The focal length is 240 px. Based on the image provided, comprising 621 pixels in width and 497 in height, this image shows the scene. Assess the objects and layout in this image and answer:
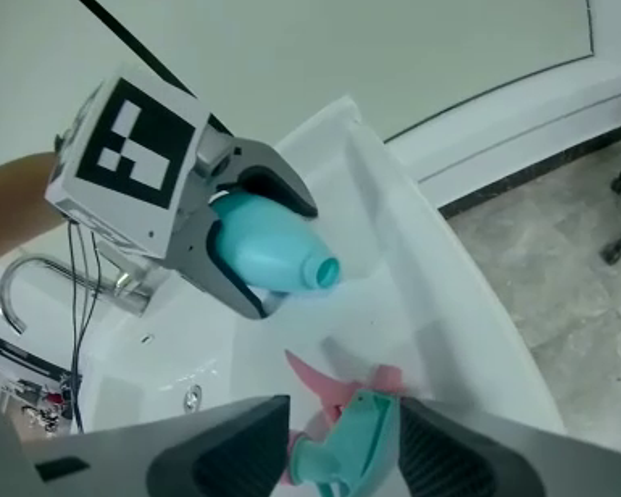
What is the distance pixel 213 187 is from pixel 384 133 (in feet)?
3.349

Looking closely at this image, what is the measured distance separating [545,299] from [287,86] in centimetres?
126.5

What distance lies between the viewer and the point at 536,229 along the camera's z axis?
78.2cm

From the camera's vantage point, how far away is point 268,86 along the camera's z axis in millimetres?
867

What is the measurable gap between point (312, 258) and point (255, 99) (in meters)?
0.968

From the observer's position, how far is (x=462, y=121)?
0.832 meters

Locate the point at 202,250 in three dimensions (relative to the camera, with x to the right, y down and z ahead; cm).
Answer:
(-7.4, 0.1, 16.3)

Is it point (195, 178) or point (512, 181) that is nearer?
point (195, 178)

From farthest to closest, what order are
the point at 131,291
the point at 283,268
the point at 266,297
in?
the point at 131,291 → the point at 266,297 → the point at 283,268

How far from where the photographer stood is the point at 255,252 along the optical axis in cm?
17.6

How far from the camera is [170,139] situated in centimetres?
11.7

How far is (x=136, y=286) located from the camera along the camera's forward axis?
1.365 feet

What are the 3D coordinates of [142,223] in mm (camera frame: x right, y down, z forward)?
(-84, -14, 112)

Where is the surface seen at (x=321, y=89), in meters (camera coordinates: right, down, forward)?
(0.033, -0.620, 0.878)

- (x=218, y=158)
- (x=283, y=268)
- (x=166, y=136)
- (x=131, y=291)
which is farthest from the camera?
(x=131, y=291)

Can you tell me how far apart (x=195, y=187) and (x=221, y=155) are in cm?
2.6

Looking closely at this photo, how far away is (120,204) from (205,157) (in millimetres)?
56

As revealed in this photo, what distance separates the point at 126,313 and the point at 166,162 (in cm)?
46.2

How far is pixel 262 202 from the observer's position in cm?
19.4

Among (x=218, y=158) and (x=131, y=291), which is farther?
(x=131, y=291)

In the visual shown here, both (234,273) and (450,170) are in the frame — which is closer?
(234,273)

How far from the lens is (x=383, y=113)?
93.7 cm

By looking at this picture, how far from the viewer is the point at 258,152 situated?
0.644 feet
